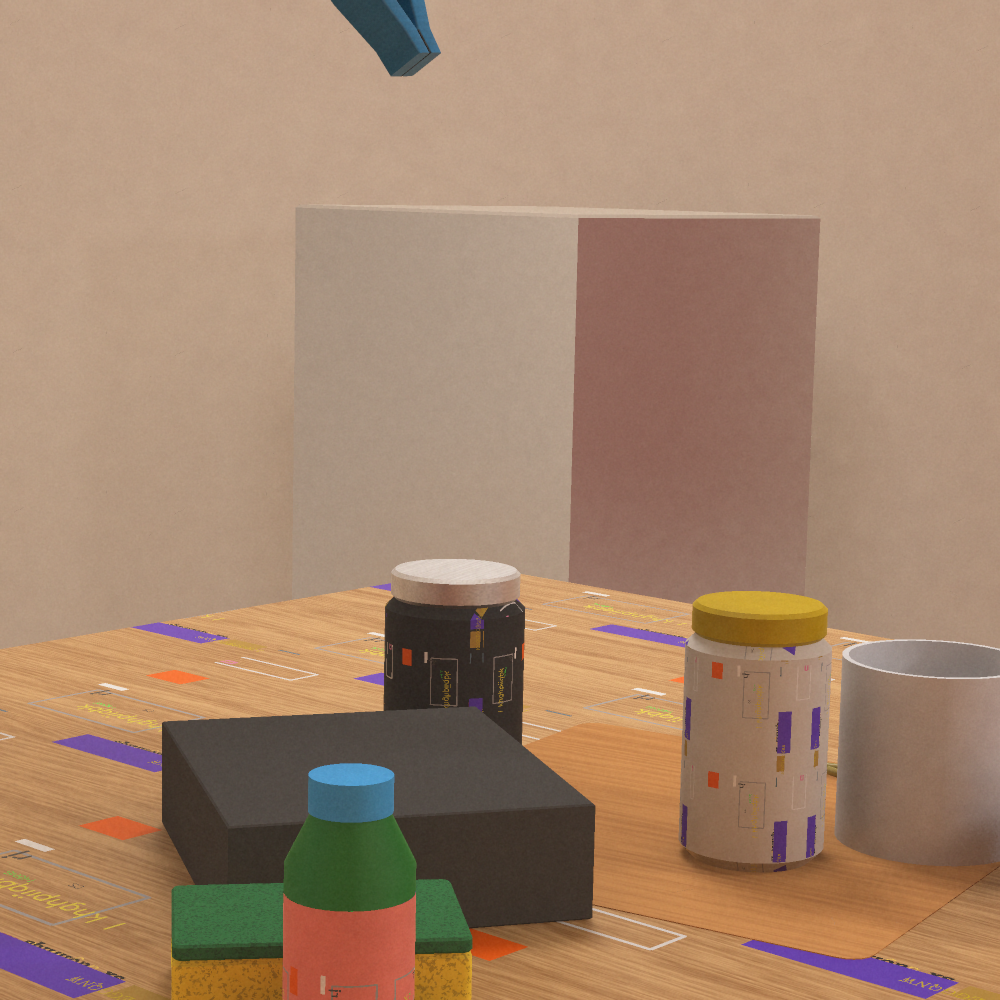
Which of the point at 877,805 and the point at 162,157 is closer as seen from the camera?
the point at 877,805

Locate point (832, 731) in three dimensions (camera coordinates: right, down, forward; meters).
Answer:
(0.191, 0.133, 1.298)

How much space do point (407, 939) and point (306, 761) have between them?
0.231 metres

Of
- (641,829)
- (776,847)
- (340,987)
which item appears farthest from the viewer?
(641,829)

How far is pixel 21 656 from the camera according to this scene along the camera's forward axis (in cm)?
144.9

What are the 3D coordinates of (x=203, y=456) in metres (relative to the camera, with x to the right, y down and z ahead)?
(-0.462, -0.068, 3.525)

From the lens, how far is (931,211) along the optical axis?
11.642 feet

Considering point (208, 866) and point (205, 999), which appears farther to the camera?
point (208, 866)

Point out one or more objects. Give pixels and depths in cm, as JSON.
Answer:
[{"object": "jar", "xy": [456, 639], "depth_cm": 115.0}]

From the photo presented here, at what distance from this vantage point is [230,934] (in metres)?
0.833

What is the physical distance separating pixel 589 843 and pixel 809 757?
128 millimetres

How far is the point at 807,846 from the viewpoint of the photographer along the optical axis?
3.379ft

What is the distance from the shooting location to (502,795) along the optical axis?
0.961 m

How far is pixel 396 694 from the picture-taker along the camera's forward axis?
46.01 inches

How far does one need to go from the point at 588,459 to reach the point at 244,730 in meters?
1.597

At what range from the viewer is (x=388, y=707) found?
3.861 ft

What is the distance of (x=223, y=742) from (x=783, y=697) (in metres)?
0.257

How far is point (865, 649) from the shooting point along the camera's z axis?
43.51 inches
